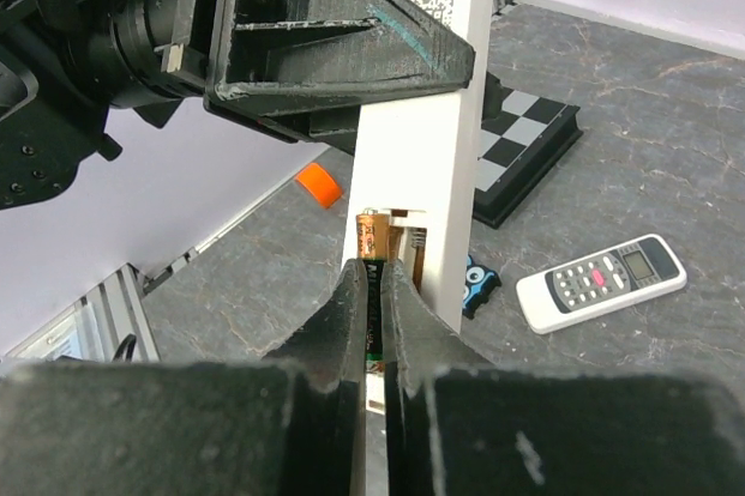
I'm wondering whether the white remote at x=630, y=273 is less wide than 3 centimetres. no
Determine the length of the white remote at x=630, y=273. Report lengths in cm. 13.3 centimetres
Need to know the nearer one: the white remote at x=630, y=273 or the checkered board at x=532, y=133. the white remote
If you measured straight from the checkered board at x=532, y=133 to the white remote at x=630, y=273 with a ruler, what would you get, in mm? 185 millimetres
